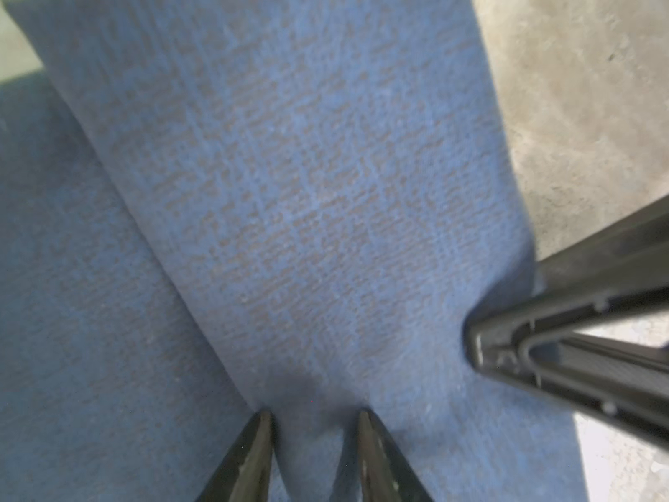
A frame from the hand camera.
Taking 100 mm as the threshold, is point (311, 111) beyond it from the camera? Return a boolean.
False
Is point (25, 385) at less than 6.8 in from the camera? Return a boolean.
True
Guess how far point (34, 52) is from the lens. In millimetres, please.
70 mm
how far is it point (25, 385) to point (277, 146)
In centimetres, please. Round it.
9 cm
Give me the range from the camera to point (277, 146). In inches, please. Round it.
3 in
